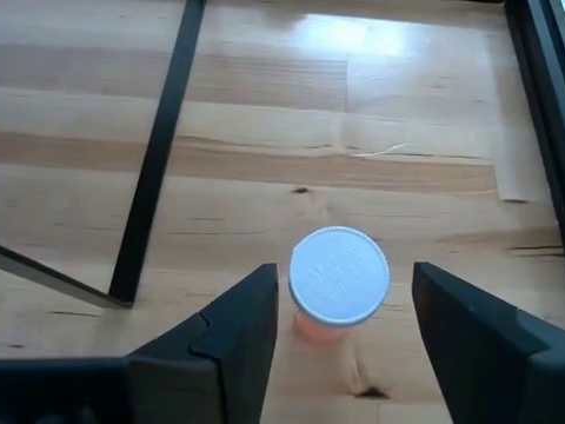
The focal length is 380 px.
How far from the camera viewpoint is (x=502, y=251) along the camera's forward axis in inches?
6.45

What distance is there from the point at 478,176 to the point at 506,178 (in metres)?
0.014

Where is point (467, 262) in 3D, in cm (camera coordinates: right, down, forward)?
(8.2, 2.2, 16.2)

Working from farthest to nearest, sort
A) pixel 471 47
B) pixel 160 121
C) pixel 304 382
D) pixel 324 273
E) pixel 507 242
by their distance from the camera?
pixel 471 47 → pixel 160 121 → pixel 507 242 → pixel 304 382 → pixel 324 273

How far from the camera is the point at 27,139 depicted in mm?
193

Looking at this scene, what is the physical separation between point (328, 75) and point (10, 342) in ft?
0.617

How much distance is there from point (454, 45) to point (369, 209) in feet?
0.413

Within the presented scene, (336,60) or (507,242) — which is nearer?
(507,242)

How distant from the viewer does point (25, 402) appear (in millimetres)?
38

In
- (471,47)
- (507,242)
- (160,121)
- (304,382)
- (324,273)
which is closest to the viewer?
(324,273)

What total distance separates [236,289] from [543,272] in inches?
5.73

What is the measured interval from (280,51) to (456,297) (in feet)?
0.595

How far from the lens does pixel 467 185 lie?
179 millimetres

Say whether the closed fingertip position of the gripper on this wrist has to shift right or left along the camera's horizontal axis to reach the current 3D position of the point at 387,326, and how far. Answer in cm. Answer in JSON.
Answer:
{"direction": "right", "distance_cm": 2.2}

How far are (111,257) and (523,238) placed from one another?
18.3 cm

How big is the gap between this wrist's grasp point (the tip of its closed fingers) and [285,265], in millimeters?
59

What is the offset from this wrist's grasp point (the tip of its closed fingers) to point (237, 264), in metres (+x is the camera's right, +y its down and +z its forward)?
(-0.039, 0.003, 0.057)

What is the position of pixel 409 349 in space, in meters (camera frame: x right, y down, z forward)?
(0.050, 0.055, 0.147)

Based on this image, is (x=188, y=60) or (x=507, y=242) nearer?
(x=507, y=242)

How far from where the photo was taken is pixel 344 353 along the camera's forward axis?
0.484 ft

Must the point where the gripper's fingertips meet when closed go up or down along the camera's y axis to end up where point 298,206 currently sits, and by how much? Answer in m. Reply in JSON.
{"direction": "up", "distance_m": 0.021}

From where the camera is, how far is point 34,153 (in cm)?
19.0

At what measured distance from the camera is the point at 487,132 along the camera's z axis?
0.631 feet

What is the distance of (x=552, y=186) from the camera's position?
17.5cm

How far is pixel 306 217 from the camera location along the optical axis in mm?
173

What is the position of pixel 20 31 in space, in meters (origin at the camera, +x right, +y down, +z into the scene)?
(-0.145, -0.101, 0.225)

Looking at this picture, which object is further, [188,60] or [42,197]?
[188,60]
